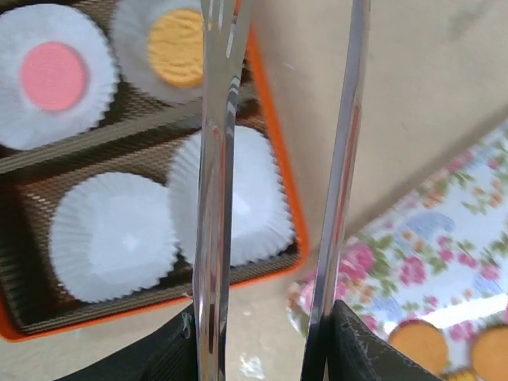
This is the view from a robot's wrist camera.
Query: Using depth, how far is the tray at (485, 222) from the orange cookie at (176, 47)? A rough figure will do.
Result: around 23 cm
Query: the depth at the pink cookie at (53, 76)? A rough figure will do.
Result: around 28 cm
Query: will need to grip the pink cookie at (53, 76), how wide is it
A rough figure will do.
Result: around 5 cm
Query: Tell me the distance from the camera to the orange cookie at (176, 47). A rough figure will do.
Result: around 27 cm
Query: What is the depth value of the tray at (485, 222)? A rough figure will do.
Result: around 29 cm
